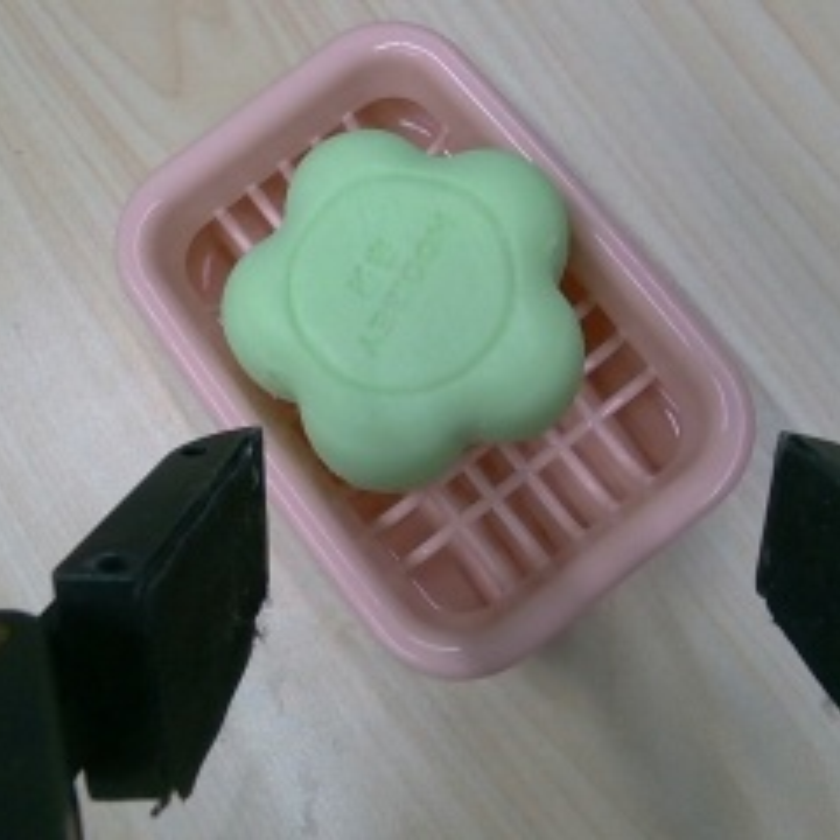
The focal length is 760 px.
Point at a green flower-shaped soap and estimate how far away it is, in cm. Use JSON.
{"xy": [400, 323], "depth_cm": 12.8}
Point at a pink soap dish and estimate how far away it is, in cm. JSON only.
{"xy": [470, 565], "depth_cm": 15.7}
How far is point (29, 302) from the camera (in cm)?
19.0
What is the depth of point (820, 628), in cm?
8.4
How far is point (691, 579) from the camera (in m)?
0.169
